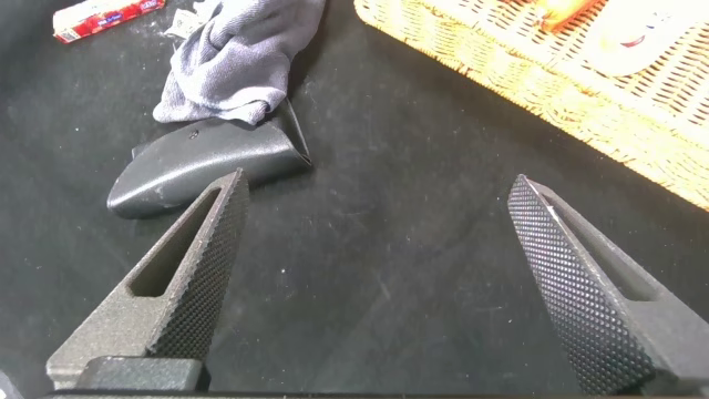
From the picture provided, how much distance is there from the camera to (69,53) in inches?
15.60

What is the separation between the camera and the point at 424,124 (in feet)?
0.998

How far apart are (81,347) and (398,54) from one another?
0.315 meters

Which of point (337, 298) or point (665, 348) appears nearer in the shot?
point (665, 348)

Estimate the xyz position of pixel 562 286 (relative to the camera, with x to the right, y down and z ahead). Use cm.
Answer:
(5.3, 2.1, 9.1)

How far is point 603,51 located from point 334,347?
29.6cm

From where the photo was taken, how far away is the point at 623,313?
70mm

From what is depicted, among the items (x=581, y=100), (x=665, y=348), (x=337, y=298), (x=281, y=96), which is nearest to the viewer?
(x=665, y=348)

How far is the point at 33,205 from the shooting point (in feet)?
1.187

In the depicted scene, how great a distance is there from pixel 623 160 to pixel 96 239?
45.7cm

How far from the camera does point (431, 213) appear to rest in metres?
0.288

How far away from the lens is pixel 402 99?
1.026ft

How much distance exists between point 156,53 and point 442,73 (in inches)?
11.57

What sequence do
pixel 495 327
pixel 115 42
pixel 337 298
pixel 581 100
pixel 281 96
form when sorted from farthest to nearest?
1. pixel 115 42
2. pixel 281 96
3. pixel 337 298
4. pixel 495 327
5. pixel 581 100

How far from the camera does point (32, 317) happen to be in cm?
33.6

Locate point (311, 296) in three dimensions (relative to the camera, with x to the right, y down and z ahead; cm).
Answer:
(-3.3, 7.5, 29.2)

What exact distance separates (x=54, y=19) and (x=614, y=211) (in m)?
0.571

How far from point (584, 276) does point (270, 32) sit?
30.1 cm

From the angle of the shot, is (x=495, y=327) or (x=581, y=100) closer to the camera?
(x=581, y=100)

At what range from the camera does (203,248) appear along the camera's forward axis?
93 mm

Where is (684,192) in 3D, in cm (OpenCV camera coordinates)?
(23.5, -0.8, 25.2)

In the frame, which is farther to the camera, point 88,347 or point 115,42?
point 115,42

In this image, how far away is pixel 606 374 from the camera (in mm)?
74
